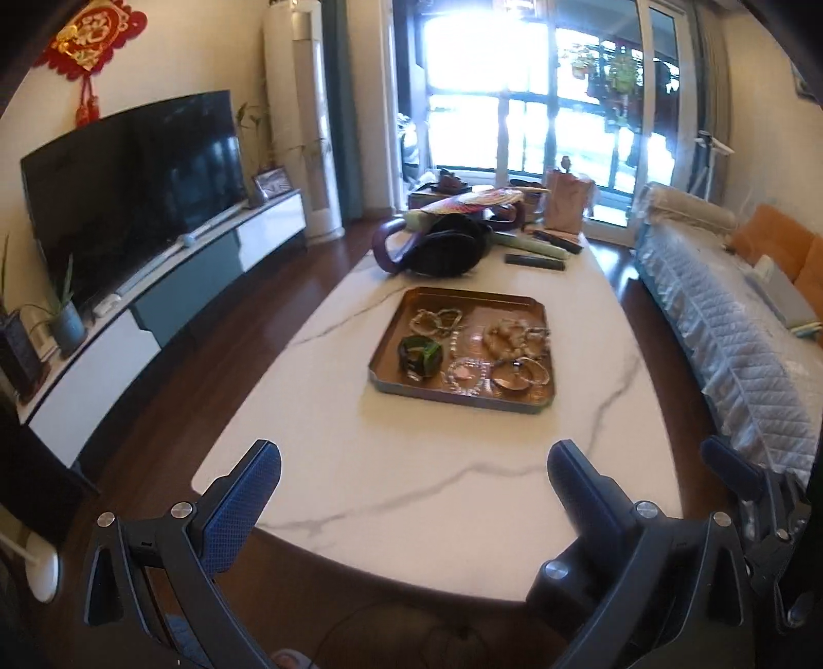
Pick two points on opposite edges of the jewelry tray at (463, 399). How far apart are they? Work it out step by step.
True span ≈ 26.5 cm
Edge pixels: (382, 336), (552, 358)
Apparent span = sqrt((552 - 382)^2 + (358 - 336)^2) = 171 px
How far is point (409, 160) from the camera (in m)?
2.615
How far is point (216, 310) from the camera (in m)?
1.372
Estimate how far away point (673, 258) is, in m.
1.020
